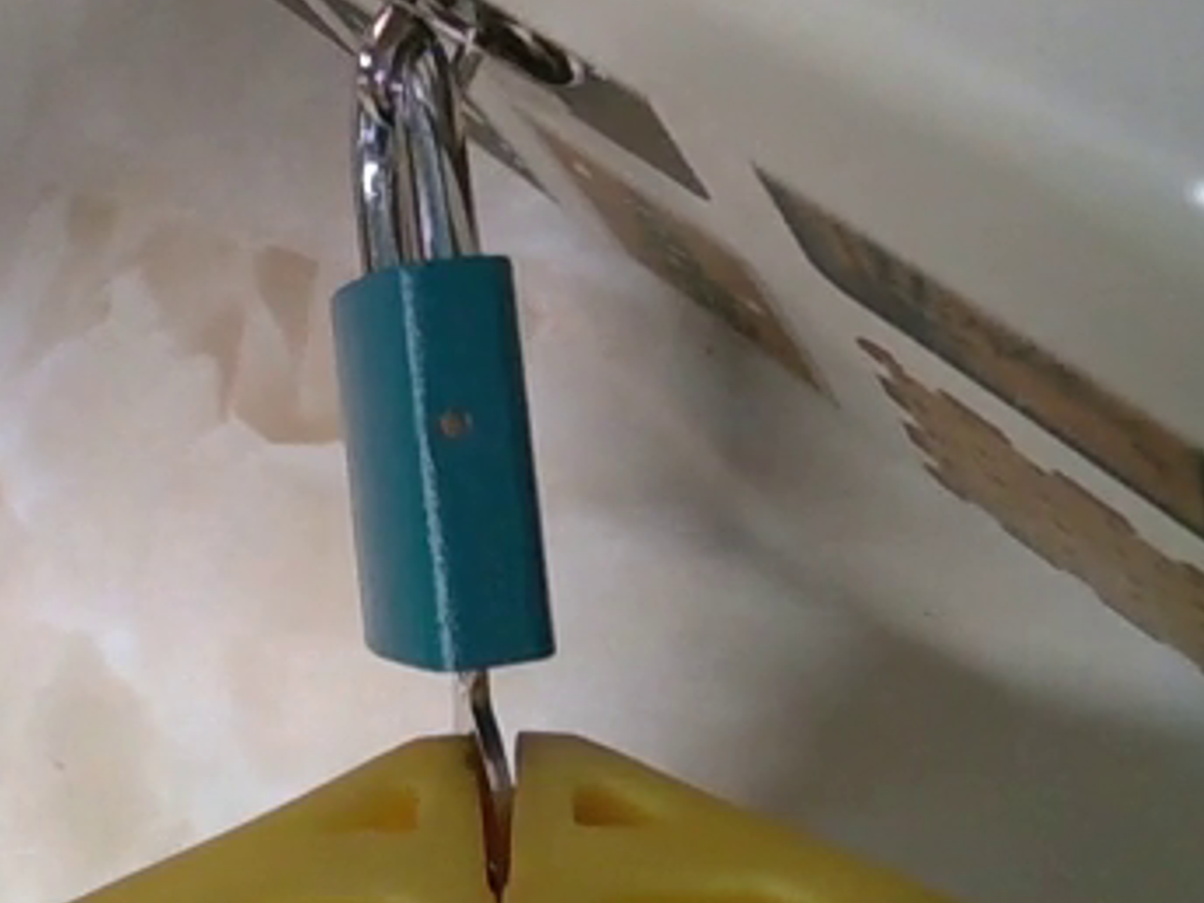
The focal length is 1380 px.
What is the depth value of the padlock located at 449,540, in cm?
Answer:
8.0 centimetres.
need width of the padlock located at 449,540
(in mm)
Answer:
11 millimetres.
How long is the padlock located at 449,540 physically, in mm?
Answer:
41 millimetres.
